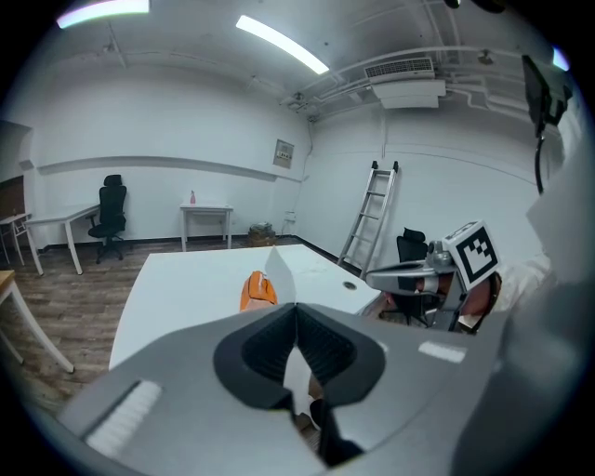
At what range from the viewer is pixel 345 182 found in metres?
2.129

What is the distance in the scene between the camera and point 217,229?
223.3 centimetres

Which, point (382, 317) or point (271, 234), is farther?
point (271, 234)

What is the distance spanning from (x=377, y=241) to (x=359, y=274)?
23.01 inches

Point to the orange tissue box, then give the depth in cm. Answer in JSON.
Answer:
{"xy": [251, 293], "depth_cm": 32.3}

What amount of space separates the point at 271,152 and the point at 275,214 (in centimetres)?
115.9

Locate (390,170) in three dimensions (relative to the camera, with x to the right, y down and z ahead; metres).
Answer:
(1.241, -0.874, 1.532)

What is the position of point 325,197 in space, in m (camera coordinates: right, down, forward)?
(0.551, -0.714, 2.433)

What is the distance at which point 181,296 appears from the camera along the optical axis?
321 millimetres

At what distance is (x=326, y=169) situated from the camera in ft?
7.822

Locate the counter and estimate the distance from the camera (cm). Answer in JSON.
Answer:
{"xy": [186, 284], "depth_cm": 36.9}

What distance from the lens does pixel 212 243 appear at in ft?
6.931

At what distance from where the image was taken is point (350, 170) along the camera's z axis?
204.9cm

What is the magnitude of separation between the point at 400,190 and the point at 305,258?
5.656 feet

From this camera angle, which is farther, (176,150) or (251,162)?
(251,162)

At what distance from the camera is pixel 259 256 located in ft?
2.127

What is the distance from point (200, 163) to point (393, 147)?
2785 millimetres

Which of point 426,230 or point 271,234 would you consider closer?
point 426,230

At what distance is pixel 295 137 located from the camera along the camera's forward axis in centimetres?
237.6
